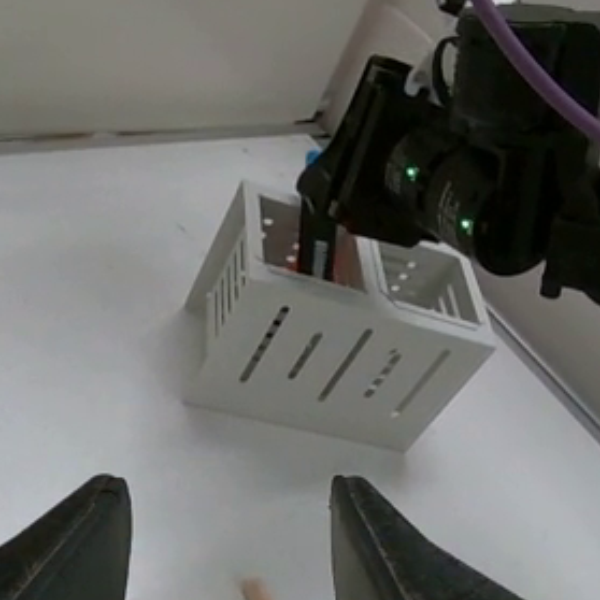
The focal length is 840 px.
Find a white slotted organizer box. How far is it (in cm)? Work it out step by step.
Location: (362, 360)
Endpoints: (197, 283), (467, 378)
Apparent span = sqrt((467 - 197)**2 + (378 - 283)**2) = 286 px
Physical span ~ 21.5 cm
Depth = focal length * physical span / apparent span = 840 * 21.5 / 286 = 63.1 cm
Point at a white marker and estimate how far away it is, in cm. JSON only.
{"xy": [256, 592], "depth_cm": 53.2}
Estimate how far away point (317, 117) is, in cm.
101.7
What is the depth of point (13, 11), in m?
0.671
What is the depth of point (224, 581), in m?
0.532
